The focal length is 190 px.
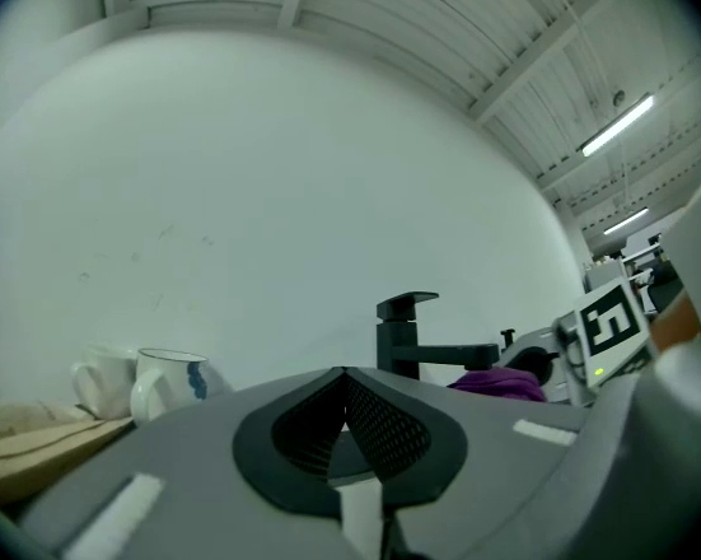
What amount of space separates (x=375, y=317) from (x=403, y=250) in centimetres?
15.3

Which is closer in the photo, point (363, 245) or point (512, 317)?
point (363, 245)

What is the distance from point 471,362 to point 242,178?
0.406 meters

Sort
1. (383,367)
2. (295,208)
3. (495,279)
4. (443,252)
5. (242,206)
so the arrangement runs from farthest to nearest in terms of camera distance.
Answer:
(495,279) > (443,252) > (295,208) > (242,206) > (383,367)

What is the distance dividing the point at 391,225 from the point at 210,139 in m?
0.417

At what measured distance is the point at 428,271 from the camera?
1.252 ft

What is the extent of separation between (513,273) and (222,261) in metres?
0.818

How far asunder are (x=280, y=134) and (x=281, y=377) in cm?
47.4

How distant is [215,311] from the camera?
0.219 metres

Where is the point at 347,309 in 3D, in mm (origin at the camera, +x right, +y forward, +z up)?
(-4, 292, -46)

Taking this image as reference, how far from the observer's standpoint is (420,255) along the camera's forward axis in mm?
388

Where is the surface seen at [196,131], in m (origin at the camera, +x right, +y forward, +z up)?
(-0.320, 0.271, 0.311)

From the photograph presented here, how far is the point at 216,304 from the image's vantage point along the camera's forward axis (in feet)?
0.726

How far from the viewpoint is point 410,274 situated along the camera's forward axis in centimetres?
36.1

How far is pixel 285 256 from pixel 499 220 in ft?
2.655

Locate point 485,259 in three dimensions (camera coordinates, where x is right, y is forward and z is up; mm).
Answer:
(394, 496, 60)

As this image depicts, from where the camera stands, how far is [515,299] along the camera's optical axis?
1.693 ft

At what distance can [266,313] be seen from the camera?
0.245 m

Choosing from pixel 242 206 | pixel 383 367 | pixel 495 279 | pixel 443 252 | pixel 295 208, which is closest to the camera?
pixel 383 367

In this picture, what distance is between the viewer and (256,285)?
250mm

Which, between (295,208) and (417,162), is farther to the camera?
(417,162)

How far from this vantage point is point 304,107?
16.28 inches

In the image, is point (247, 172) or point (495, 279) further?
point (495, 279)
